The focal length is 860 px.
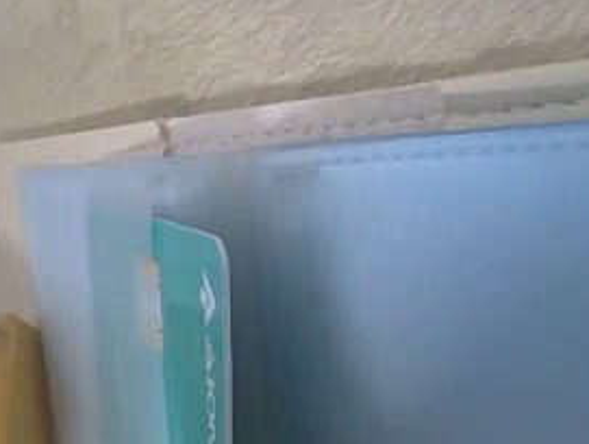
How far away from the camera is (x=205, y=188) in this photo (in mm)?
111

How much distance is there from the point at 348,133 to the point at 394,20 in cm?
1.2

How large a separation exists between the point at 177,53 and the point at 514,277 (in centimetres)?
5.6

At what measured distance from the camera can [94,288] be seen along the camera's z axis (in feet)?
0.43

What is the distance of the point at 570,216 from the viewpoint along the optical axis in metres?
0.07

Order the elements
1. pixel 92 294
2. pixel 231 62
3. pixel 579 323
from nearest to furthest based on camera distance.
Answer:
pixel 579 323, pixel 231 62, pixel 92 294

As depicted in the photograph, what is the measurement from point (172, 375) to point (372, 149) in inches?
1.59

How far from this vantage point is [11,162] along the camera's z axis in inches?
6.04

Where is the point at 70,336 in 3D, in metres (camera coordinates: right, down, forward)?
(-0.038, 0.019, 0.140)

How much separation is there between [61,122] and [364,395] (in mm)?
71

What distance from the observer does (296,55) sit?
98 millimetres

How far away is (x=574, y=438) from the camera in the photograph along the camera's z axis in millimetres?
78

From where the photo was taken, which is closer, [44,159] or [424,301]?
[424,301]

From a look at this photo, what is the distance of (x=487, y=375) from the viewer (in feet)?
0.28

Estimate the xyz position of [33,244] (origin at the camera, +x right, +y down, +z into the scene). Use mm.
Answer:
(-46, 4, 147)

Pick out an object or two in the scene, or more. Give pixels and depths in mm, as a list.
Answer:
- teal credit card (201, 386): 102 mm

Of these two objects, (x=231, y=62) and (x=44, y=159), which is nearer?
(x=231, y=62)

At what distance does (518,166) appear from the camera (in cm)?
7.8
